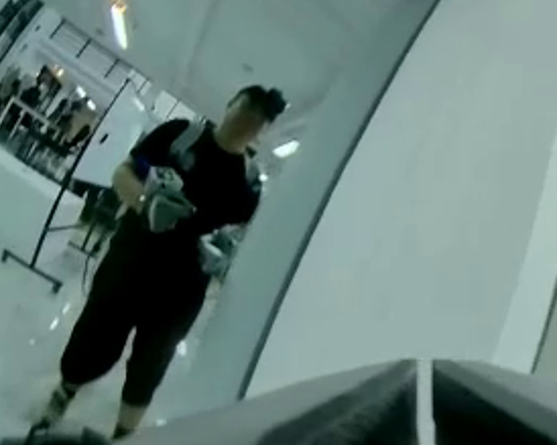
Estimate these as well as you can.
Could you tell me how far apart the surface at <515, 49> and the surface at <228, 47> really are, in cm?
323.7 cm.
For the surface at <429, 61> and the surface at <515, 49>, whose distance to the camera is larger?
The surface at <429, 61>.
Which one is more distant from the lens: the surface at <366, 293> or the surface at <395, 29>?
The surface at <395, 29>.
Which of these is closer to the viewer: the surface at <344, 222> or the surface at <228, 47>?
The surface at <344, 222>.
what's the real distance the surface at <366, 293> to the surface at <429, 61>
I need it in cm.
39.6 cm.
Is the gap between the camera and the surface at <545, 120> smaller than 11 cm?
No.
